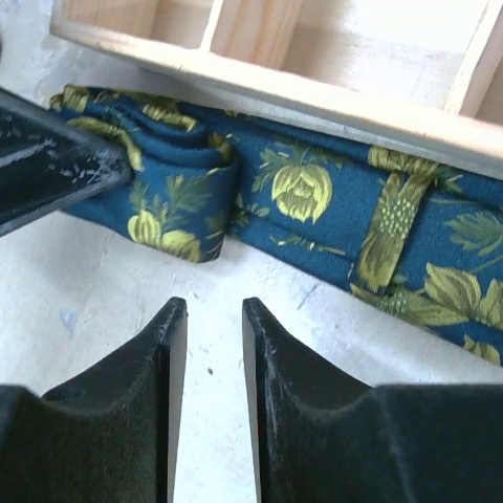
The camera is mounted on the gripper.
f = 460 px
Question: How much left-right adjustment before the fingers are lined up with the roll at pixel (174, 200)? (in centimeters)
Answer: 1.5 centimeters left or so.

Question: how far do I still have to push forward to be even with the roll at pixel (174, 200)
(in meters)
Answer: 0.043 meters along the approach axis.

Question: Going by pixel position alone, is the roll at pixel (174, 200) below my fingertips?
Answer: No.

